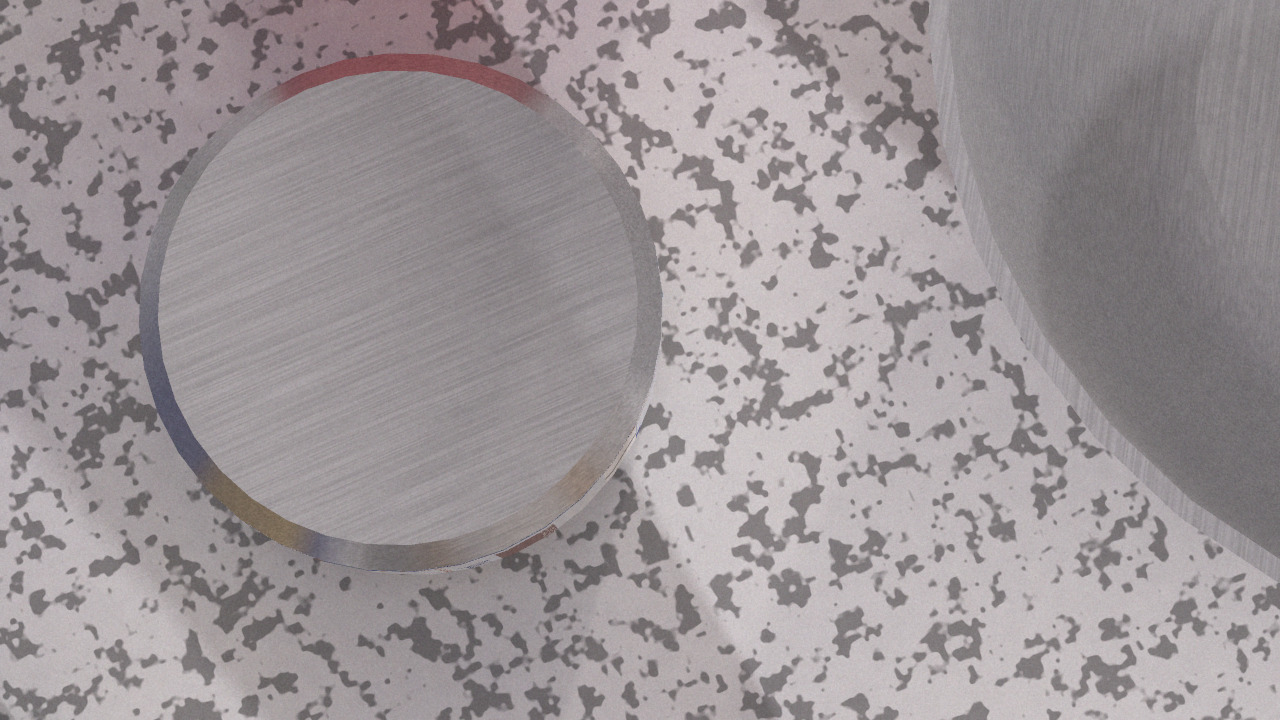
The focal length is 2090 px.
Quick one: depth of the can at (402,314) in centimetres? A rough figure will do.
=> 33 centimetres.
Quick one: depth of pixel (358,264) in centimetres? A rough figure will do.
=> 34 centimetres.
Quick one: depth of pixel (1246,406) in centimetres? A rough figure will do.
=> 35 centimetres.
